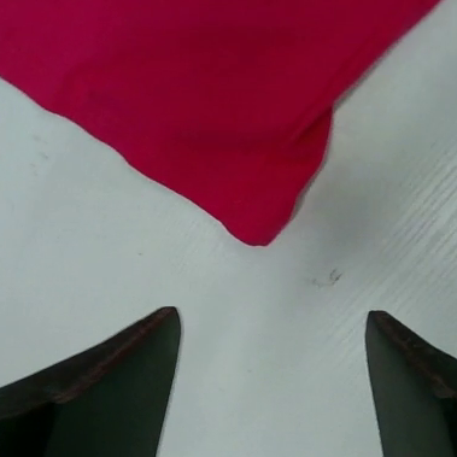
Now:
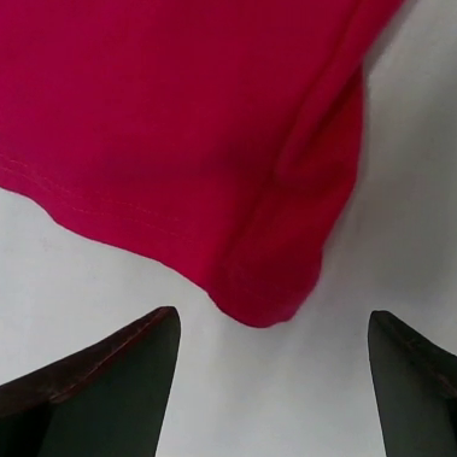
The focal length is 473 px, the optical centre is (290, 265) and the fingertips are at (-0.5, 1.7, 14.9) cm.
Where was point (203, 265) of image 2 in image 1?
[219, 203]
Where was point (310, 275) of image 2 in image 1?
[286, 214]
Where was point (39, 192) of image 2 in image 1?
[125, 144]
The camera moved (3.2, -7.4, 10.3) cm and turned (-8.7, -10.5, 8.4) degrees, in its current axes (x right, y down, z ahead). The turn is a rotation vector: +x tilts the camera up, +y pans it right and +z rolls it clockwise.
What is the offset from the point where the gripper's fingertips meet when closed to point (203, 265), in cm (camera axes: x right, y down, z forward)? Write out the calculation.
Same point in image 1: (219, 203)
Lens distortion: small
Without the rotation = (219, 203) rotated by (8.7, 10.5, -8.4) degrees = (291, 134)
Parallax in y = 134 - 265 = -131 px
Pixels from centre = 134 - 265 = -131 px
Depth = (focal length * move down - pixels from centre * move ahead) / parallax = (473 * (-7.4) - (-131) * 10.3) / (-131) = (-3500.2 - (-1349.3)) / (-131) = -2150.9 / (-131) = 16.4 cm
Right of the camera = (x - centre x) * depth / focal length = (203 - 290) * 16.4 / 473 = -3.0 cm
Down from the camera = (y - centre y) * depth / focal length = (265 - 265) * 16.4 / 473 = 0.0 cm
Offset = (right, down, depth) - fingertips = (-3.0, 0.0, 16.4) - (-0.5, 1.7, 14.9) = (-2.5, -1.7, 1.5) cm
If I closed now, would that point be between the fingertips? no
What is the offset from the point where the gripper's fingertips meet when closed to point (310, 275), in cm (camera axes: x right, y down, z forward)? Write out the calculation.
Same point in image 1: (286, 214)
Lens distortion: small
Without the rotation = (286, 214) rotated by (8.7, 10.5, -8.4) degrees = (361, 133)
Parallax in y = 133 - 275 = -142 px
Pixels from centre = 133 - 265 = -132 px
Depth = (focal length * move down - pixels from centre * move ahead) / parallax = (473 * (-7.4) - (-132) * 10.3) / (-142) = (-3500.2 - (-1359.6)) / (-142) = -2140.6 / (-142) = 15.1 cm
Right of the camera = (x - centre x) * depth / focal length = (310 - 290) * 15.1 / 473 = 0.6 cm
Down from the camera = (y - centre y) * depth / focal length = (275 - 265) * 15.1 / 473 = 0.3 cm
Offset = (right, down, depth) - fingertips = (0.6, 0.3, 15.1) - (-0.5, 1.7, 14.9) = (1.1, -1.4, 0.2) cm
If I closed now, would that point be between the fingertips? maybe
